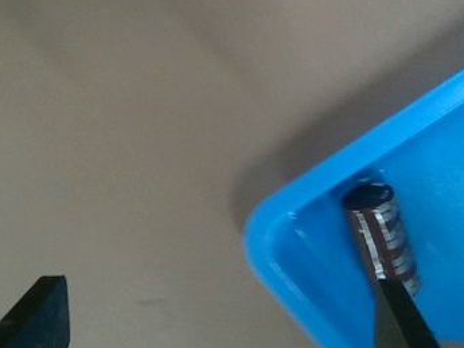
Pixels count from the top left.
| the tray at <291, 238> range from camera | 30 centimetres |
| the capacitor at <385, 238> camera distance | 27 centimetres |
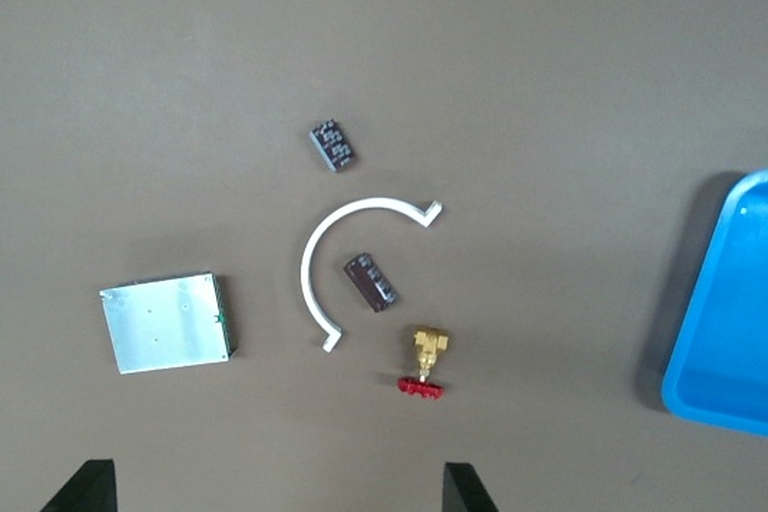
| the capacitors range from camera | 59 centimetres |
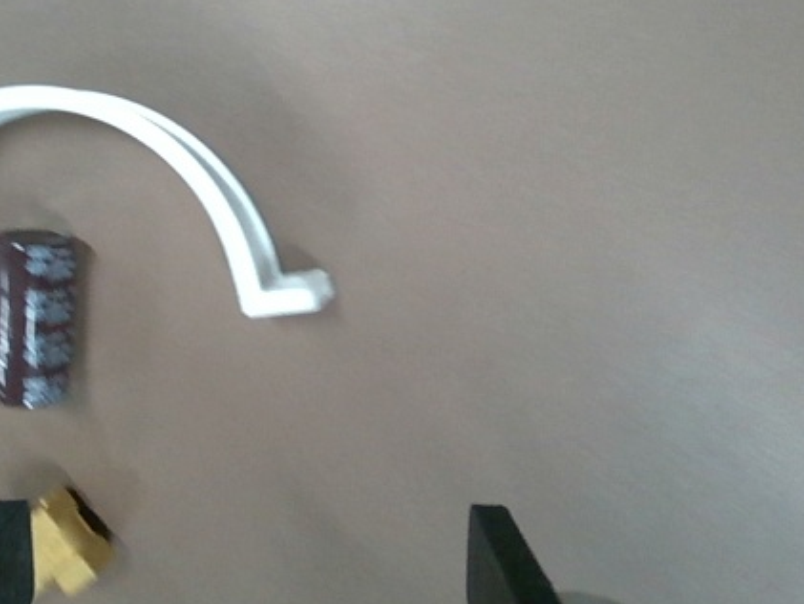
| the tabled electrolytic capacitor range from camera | 26 centimetres |
